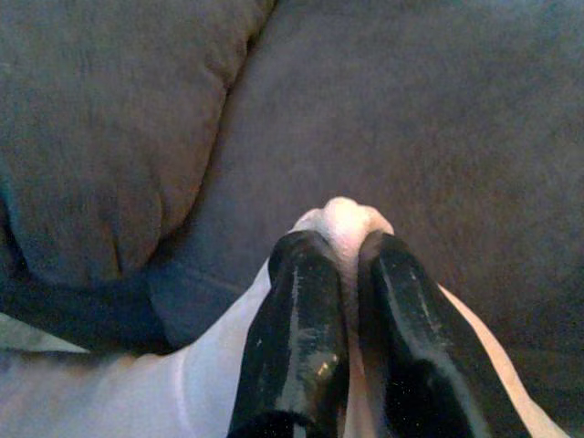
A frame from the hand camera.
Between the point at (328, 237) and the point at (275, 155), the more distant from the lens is the point at (275, 155).
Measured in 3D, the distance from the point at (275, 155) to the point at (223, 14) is 10.3 cm.
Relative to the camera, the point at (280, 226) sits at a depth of 21.0 cm.
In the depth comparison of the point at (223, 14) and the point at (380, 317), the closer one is the point at (380, 317).
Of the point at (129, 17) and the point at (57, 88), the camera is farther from the point at (129, 17).
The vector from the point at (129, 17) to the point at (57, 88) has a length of 6.0 cm.
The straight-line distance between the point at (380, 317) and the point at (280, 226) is 14.6 cm.
